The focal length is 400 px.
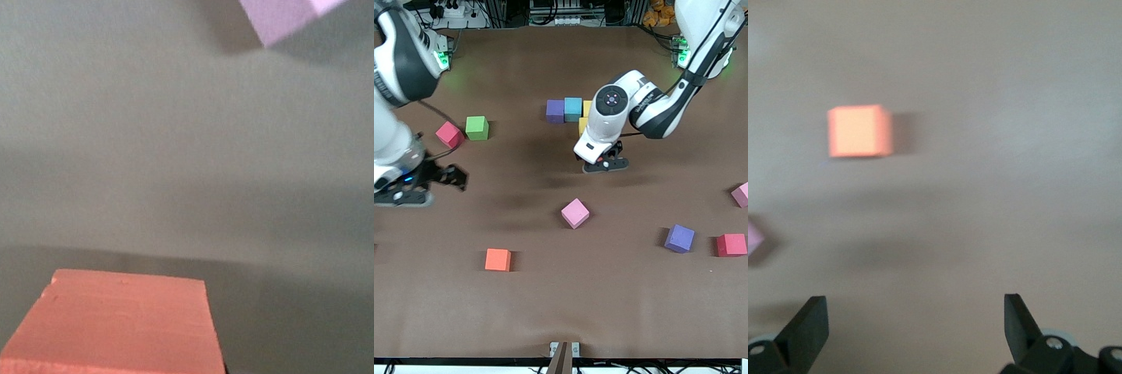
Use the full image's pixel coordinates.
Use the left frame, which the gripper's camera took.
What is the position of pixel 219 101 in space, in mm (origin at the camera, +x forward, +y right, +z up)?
(208, 16, 43)

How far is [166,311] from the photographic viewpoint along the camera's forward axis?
13.2 cm

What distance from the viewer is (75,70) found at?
0.198 meters

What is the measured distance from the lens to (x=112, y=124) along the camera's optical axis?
0.204m

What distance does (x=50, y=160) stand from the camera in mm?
203

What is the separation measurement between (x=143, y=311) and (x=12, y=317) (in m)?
0.124

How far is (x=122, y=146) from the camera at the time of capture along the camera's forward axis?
0.206m

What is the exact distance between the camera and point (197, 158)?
21.1 cm

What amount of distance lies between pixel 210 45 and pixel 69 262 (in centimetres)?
13.5

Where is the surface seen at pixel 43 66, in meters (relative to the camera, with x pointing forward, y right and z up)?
(0.196, -0.072, 0.060)

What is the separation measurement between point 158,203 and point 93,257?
0.046m

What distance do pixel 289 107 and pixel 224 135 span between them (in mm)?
36

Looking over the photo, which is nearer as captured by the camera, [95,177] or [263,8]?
[263,8]

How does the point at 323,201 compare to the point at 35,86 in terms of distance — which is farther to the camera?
the point at 323,201

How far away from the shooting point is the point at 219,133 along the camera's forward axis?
210mm

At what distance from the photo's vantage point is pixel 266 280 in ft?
0.742

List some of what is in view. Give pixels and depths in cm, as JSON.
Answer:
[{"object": "orange block", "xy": [115, 339], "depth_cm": 11.0}]
